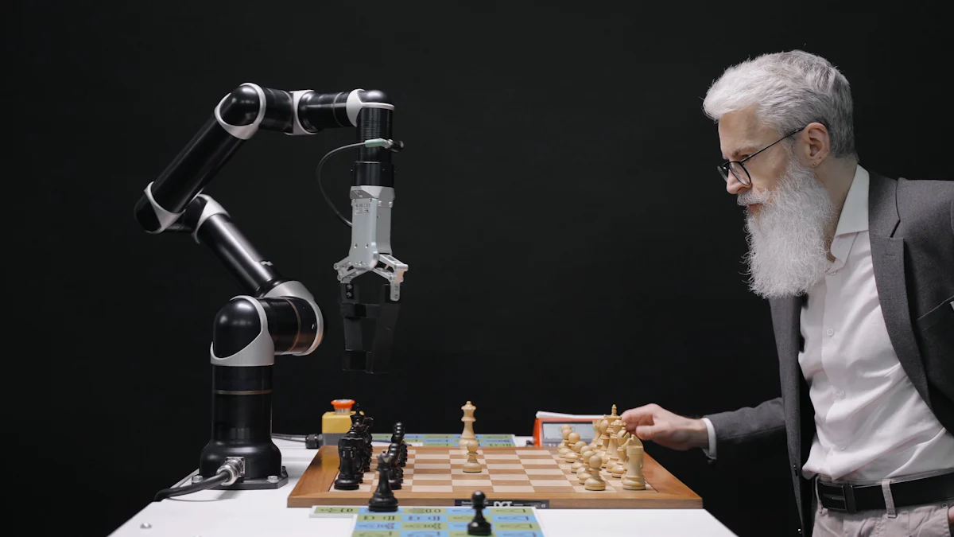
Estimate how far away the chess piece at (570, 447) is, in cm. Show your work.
Opposite edges: (573, 432), (569, 462)
True span ≈ 8.3 cm
Span in pixels = √((573 − 569)² + (462 − 432)²) = 30 px
Focal length ≈ 880 px
Depth = focal length × true span / span in pixels = 880 × 8.3 / 30 = 243.5 cm
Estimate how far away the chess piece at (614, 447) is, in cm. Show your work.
Opposite edges: (616, 419), (609, 472)
True span ≈ 13.7 cm
Span in pixels = √((616 − 609)² + (472 − 419)²) = 53 px
Depth = focal length × true span / span in pixels = 880 × 13.7 / 53 = 227.5 cm
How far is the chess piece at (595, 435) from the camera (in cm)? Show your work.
Opposite edges: (597, 418), (594, 449)
True span ≈ 8.5 cm
Span in pixels = √((597 − 594)² + (449 − 418)²) = 31 px
Depth = focal length × true span / span in pixels = 880 × 8.5 / 31 = 241.3 cm
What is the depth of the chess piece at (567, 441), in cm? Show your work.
Opposite edges: (568, 424), (563, 456)
True span ≈ 8.9 cm
Span in pixels = √((568 − 563)² + (456 − 424)²) = 32 px
Depth = focal length × true span / span in pixels = 880 × 8.9 / 32 = 244.8 cm
